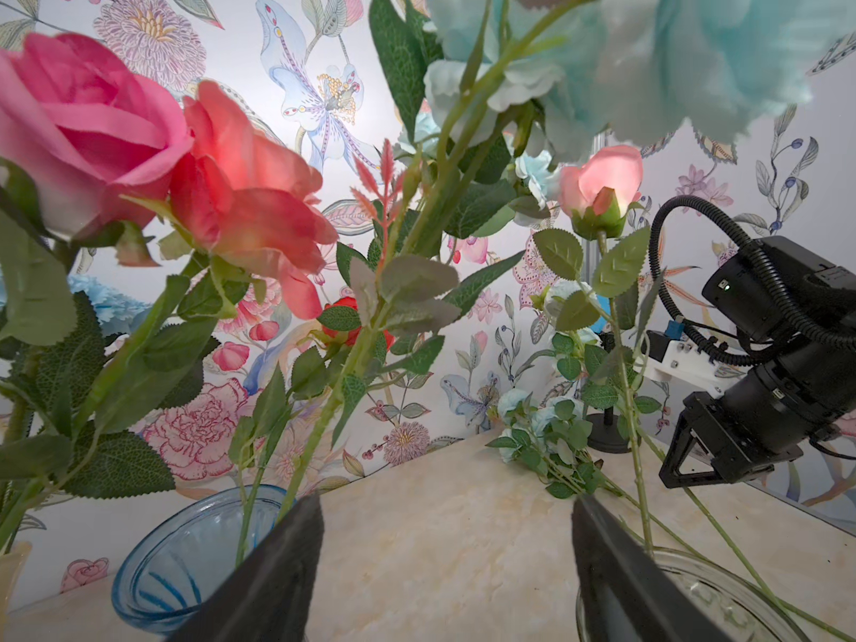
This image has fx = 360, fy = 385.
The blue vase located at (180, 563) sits 250 mm from the gripper's fingertips.
